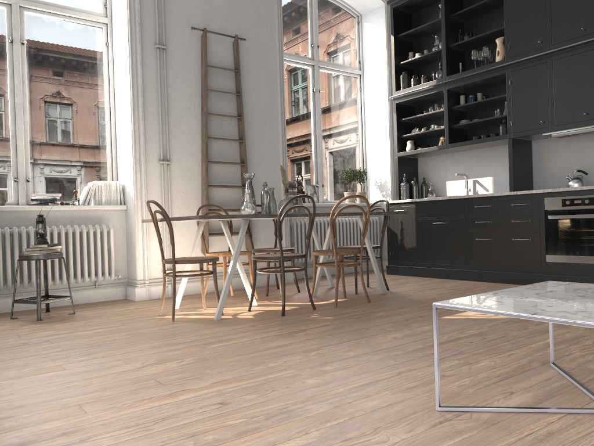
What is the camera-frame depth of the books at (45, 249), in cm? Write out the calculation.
Opposite edges: (25, 249), (61, 249)
Actual span parallel to the image plane ≈ 30.6 cm
Span in the image = 61 − 25 = 36 px
Focal length ≈ 510 px
Depth = focal length × actual span ÷ span in the image = 510 × 30.6 ÷ 36 = 433.5 cm
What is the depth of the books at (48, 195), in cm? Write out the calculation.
Opposite edges: (31, 195), (61, 195)
Actual span parallel to the image plane ≈ 28.0 cm
Span in the image = 61 − 31 = 30 px
Depth = focal length × actual span ÷ span in the image = 510 × 28.0 ÷ 30 = 476.0 cm
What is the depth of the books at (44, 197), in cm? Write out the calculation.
Opposite edges: (31, 197), (60, 196)
Actual span parallel to the image plane ≈ 27.7 cm
Span in the image = √((60 − 31)² + (197 − 196)²) = 29 px
Depth = focal length × actual span ÷ span in the image = 510 × 27.7 ÷ 29 = 487.1 cm
